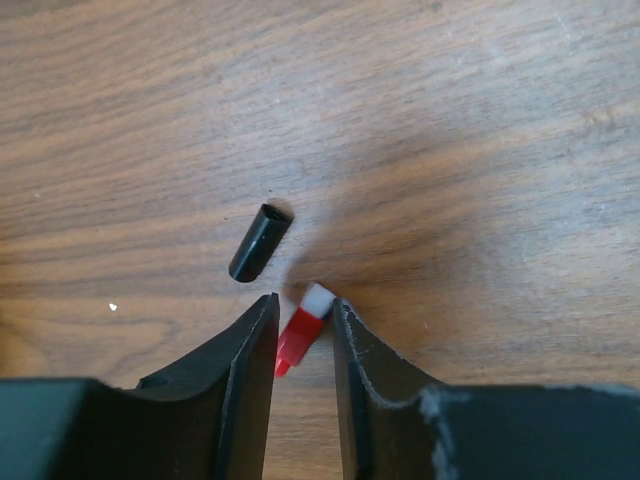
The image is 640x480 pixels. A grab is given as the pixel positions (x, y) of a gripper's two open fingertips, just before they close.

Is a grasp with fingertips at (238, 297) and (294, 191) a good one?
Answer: Yes

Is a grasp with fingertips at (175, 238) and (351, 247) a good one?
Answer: No

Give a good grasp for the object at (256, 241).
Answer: [[235, 326], [286, 146]]

